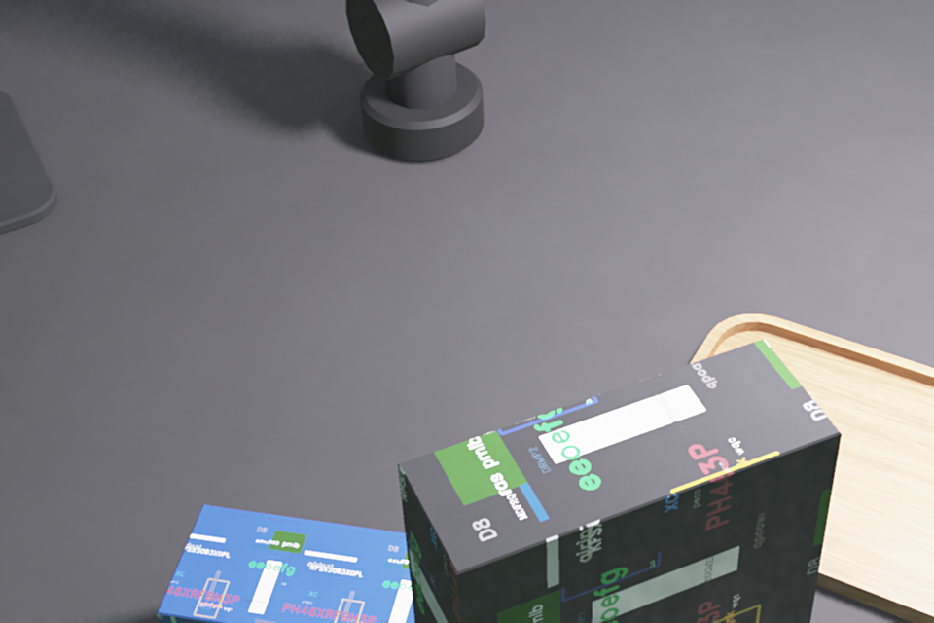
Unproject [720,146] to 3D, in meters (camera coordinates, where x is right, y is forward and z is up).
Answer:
(0.181, 1.162, 0.117)

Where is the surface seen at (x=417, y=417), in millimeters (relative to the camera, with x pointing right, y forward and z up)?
(-30, 981, -64)

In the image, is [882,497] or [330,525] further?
[882,497]

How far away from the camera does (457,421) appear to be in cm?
97.7

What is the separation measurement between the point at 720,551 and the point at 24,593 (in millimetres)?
413

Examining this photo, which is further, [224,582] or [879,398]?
[879,398]

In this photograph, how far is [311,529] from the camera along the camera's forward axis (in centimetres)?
82.5

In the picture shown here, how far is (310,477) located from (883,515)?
0.33 meters

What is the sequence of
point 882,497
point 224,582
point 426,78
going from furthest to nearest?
1. point 426,78
2. point 882,497
3. point 224,582

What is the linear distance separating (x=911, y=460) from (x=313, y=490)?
0.34m

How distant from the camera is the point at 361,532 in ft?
2.70

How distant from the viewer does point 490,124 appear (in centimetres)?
119.4

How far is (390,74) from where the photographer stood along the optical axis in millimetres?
1112

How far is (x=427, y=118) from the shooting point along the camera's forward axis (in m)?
1.14

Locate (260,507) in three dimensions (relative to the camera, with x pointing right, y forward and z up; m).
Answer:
(-0.118, 0.935, -0.112)

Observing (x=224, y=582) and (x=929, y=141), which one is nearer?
(x=224, y=582)

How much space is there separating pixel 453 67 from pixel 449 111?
31mm

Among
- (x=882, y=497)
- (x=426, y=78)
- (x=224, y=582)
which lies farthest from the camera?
(x=426, y=78)

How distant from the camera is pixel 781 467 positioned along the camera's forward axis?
663 millimetres

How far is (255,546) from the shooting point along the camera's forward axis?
0.82 m

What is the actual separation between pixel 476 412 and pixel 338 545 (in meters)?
0.19

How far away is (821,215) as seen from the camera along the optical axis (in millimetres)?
1102

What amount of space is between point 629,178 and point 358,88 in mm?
230
